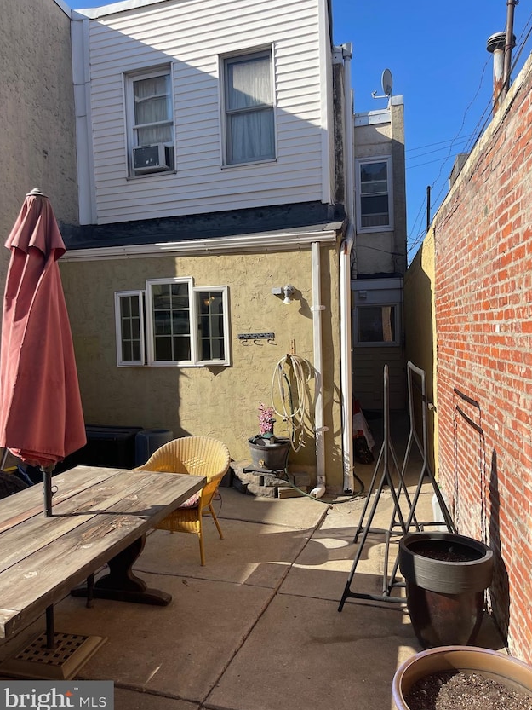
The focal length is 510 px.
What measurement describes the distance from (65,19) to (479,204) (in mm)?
8158

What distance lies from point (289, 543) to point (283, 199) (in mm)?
4968

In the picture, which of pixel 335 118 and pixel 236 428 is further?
pixel 335 118

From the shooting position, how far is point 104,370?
7471mm

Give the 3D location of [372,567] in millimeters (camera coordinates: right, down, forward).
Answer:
(888, 1768, 4239)

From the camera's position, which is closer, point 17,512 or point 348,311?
point 17,512

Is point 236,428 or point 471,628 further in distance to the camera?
point 236,428

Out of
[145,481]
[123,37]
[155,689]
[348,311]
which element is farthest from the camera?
[123,37]

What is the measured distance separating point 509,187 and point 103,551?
2926mm

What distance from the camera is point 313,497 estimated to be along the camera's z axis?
6.14 m

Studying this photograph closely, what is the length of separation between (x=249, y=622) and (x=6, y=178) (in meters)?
6.60

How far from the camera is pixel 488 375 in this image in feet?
10.9

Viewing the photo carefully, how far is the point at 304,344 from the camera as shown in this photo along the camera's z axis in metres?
6.60

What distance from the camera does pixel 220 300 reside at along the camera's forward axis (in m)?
6.98

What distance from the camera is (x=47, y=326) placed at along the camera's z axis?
2971 mm

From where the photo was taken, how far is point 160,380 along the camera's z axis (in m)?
7.24

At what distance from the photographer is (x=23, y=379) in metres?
2.88

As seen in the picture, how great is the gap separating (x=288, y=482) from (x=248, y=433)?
947mm

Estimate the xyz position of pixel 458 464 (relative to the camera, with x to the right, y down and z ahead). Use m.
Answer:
(1.72, 0.97, 4.53)

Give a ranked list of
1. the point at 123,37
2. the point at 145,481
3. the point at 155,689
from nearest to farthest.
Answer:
the point at 155,689, the point at 145,481, the point at 123,37

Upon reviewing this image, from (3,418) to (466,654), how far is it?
8.67 feet

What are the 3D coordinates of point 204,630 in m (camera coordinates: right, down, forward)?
(-0.40, 1.80, 3.33)

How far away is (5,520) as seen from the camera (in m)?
3.08
